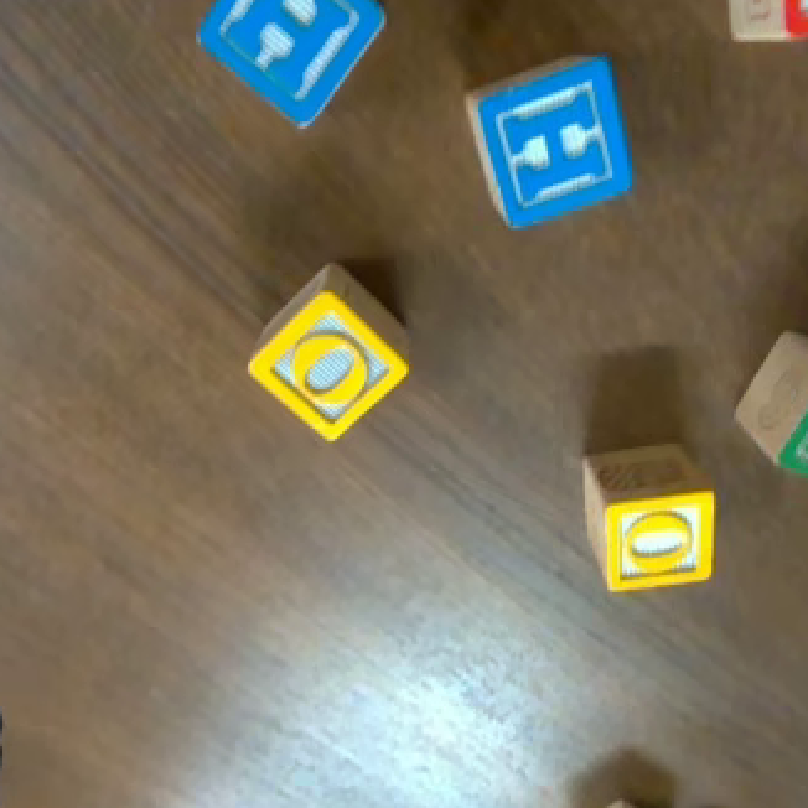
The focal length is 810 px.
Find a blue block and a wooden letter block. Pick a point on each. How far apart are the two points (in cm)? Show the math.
Blue block: at (546, 120), depth ~ 18.0 cm
Wooden letter block: at (330, 365), depth ~ 20.6 cm
Gap in the image plane ~ 7.3 cm
Depth gap = 20.6 - 18.0 = 2.6 cm
Straight-line distance = sqrt(gap in the image plane**2 + depth gap**2) = sqrt(7.3**2 + 2.6**2) = 7.7 cm
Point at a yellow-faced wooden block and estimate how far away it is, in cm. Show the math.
Location: (650, 489)
Opposite edges: (644, 450), (661, 585)
Size in pixels = sqrt((661 - 644)**2 + (585 - 450)**2) = 136 px
Actual size ~ 4.0 cm
Distance from the camera = focal length * actual size / size in pixels = 810 * 4.0 / 136 = 23.8 cm
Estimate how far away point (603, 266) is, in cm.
22.6
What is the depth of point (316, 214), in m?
0.219
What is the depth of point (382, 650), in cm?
28.4
